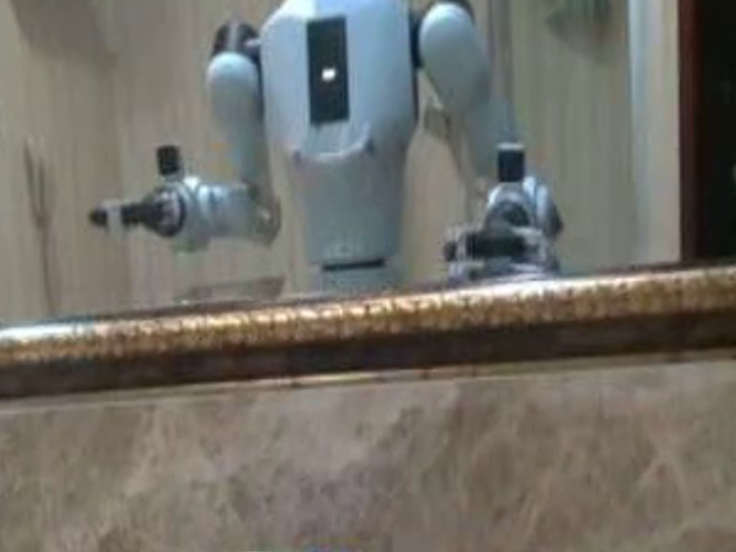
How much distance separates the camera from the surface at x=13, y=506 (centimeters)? 71.2
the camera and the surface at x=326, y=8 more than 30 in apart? Yes
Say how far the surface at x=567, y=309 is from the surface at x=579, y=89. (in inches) 89.2
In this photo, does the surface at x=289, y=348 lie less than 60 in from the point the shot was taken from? Yes
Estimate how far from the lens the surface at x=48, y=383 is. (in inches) 27.4
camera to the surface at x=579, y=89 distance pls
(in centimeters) 275.0
